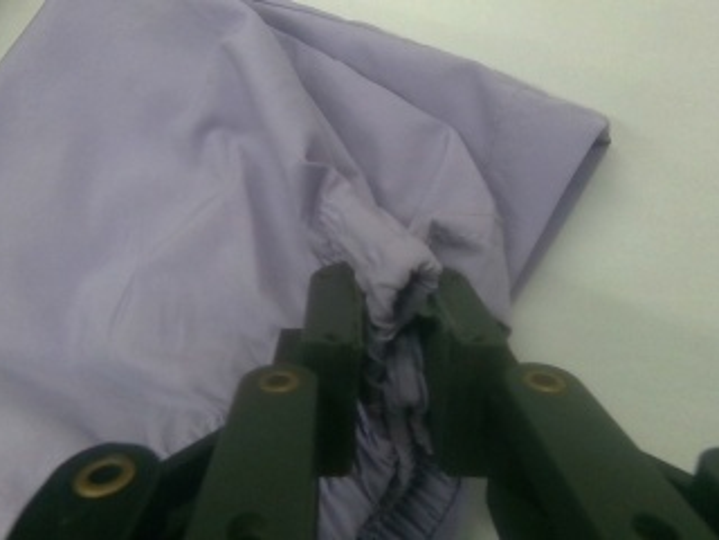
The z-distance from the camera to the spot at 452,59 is 114 mm.
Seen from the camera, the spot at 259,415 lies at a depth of 63 mm.
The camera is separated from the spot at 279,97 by 128 mm.
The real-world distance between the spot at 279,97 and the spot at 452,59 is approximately 45 mm.
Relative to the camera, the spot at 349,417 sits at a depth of 76 mm.
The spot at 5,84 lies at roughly 182 mm from the camera.
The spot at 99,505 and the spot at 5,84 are 195 mm apart.
